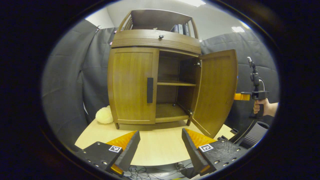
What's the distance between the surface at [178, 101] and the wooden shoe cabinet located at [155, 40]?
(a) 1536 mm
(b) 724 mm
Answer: (b) 724 mm
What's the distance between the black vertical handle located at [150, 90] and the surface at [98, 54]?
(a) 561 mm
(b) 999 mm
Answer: (b) 999 mm
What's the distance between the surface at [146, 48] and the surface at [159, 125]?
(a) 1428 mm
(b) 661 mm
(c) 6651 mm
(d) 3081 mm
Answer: (b) 661 mm
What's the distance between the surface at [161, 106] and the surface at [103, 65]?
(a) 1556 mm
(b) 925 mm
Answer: (b) 925 mm
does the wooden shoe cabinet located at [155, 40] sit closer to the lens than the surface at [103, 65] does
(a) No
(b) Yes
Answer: (b) Yes
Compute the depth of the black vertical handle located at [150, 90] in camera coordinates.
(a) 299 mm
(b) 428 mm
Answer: (b) 428 mm
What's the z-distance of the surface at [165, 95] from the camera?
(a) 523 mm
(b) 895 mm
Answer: (b) 895 mm
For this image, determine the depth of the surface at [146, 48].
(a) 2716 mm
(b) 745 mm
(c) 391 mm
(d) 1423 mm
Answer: (c) 391 mm
